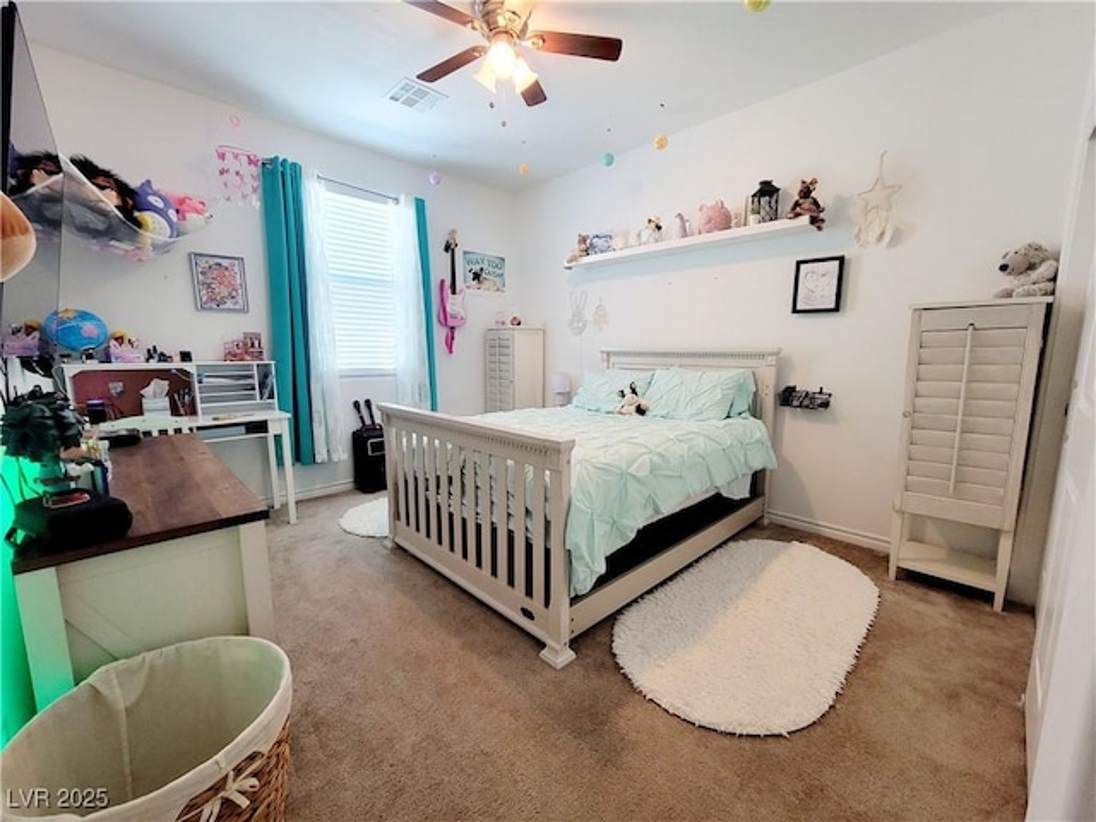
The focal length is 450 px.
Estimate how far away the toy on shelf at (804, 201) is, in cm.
260.9
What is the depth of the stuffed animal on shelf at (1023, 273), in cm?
201.0
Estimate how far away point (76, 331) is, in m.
2.441
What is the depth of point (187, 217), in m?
2.748
